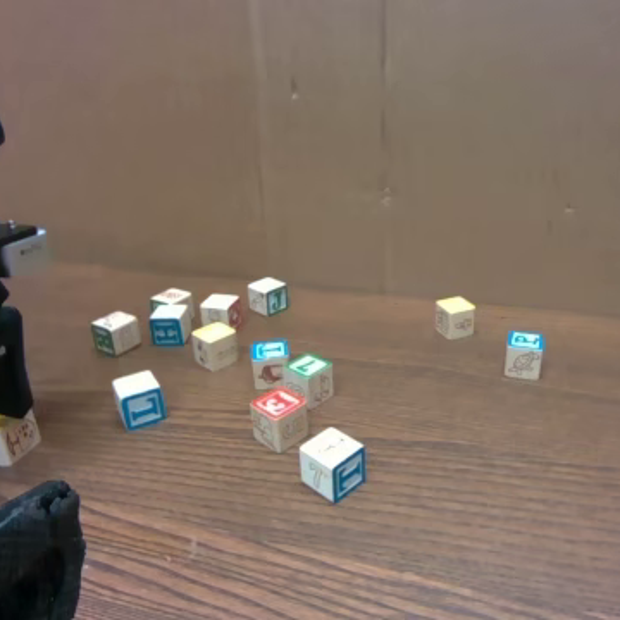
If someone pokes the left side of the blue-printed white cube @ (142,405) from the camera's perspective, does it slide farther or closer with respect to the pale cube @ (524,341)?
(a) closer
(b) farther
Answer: a
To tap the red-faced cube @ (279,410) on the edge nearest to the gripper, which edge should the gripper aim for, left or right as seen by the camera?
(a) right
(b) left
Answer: a
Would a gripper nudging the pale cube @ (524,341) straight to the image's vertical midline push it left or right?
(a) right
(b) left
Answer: b
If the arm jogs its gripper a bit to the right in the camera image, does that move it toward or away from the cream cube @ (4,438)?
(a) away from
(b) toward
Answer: a
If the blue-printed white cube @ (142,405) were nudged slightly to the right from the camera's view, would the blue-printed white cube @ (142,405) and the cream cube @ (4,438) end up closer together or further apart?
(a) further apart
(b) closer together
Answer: a
